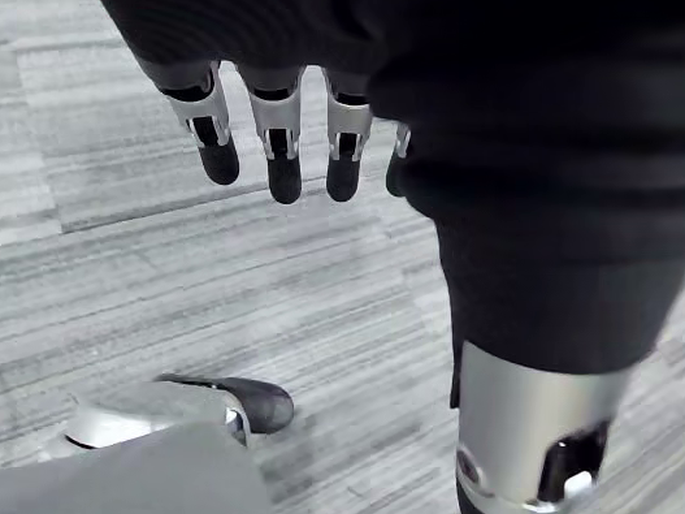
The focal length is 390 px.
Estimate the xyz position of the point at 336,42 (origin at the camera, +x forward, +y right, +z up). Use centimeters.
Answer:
(6.6, -0.1, 3.6)

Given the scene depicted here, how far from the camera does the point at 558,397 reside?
0.059 metres

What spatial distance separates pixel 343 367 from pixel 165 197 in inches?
13.99

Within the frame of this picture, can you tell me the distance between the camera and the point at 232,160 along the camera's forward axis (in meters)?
0.173

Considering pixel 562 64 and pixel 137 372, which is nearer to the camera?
pixel 562 64

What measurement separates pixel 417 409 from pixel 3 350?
53.5 centimetres

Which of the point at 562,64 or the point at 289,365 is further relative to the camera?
the point at 289,365

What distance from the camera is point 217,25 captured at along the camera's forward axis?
6.9 cm

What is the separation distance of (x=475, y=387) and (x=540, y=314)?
2.3 centimetres

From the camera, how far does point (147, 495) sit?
0.179m

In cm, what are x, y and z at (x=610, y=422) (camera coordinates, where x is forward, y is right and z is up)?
(6.5, 4.5, -2.8)

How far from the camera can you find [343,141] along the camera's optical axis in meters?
0.156

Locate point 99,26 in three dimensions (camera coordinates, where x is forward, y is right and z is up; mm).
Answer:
(618, -374, 355)

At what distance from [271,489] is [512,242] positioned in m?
0.560

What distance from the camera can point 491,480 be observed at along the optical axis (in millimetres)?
74

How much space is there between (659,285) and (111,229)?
0.606 meters

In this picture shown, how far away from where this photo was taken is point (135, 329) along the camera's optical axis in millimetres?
520

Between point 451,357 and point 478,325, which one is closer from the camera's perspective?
point 478,325

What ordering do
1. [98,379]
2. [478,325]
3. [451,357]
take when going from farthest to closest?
[451,357] → [98,379] → [478,325]

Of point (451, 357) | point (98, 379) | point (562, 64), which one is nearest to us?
point (562, 64)

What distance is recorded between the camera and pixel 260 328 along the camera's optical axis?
0.562 m

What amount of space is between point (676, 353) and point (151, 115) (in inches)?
41.31

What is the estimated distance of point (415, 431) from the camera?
0.579 m
